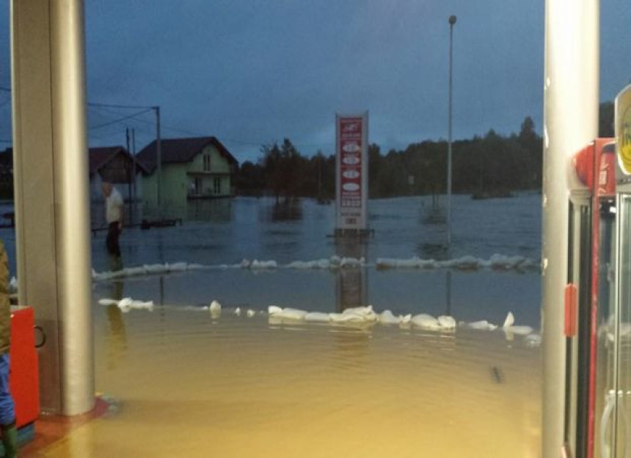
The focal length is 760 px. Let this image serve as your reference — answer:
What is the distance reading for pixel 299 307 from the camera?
472 inches

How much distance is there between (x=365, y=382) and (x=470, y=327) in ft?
10.5

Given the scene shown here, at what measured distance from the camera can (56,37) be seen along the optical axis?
20.1ft

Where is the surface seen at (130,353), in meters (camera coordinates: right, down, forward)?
(-2.12, 1.43, 8.67)

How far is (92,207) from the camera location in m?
33.3

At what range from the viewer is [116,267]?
15.8 m

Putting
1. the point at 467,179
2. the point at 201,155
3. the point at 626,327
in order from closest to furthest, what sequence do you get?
the point at 626,327 → the point at 467,179 → the point at 201,155

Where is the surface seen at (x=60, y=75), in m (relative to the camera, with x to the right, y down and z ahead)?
(-2.06, -1.23, 6.10)

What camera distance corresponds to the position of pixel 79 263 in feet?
20.1

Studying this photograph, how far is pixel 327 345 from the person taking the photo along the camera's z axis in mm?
9133

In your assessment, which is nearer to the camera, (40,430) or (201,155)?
(40,430)

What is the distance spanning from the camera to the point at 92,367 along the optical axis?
6348mm

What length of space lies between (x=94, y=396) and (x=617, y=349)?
4765 mm

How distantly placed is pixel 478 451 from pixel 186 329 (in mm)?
5543

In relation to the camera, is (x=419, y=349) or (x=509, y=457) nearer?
(x=509, y=457)

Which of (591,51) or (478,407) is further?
(478,407)

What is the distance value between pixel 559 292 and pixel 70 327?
3922mm

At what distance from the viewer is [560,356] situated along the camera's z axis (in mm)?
4043

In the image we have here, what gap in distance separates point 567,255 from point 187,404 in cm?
386

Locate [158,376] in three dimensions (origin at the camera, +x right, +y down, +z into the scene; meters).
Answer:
(-1.59, 1.49, 7.62)

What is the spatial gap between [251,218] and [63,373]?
3190cm

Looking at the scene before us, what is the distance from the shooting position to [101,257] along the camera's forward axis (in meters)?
21.7

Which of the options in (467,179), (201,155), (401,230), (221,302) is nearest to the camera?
(221,302)
